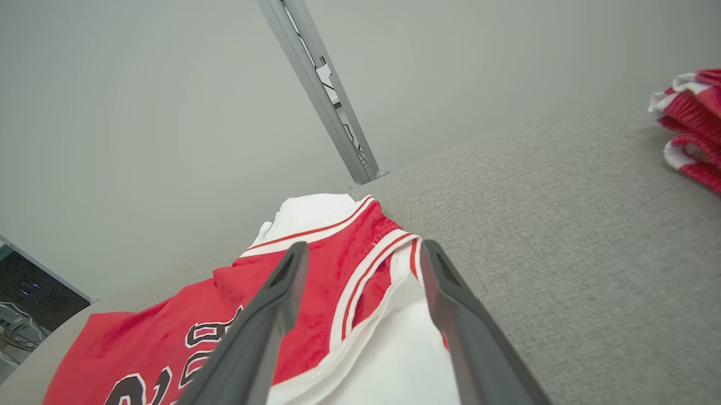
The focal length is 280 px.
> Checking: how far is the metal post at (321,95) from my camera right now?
56.3 centimeters
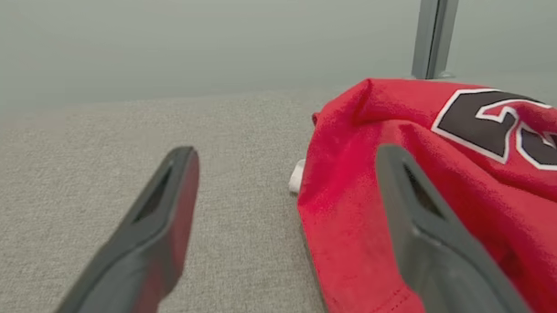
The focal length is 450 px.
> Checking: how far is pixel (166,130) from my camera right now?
39.0 centimeters
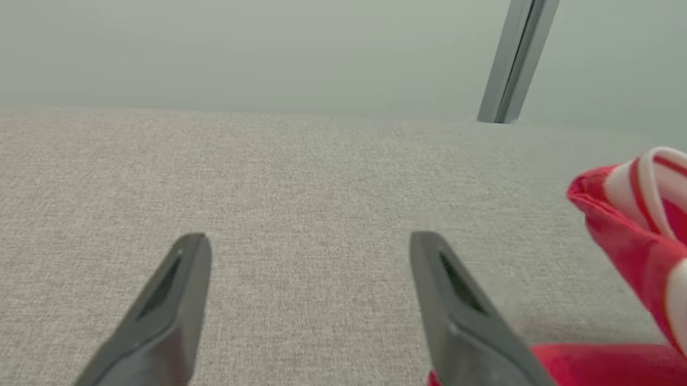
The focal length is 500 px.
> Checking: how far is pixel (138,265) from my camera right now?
23.1 centimeters
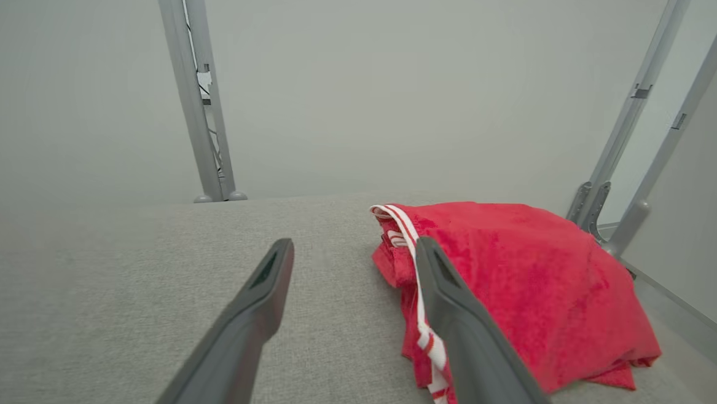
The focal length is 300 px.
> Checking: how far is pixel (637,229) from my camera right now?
70.0 centimeters
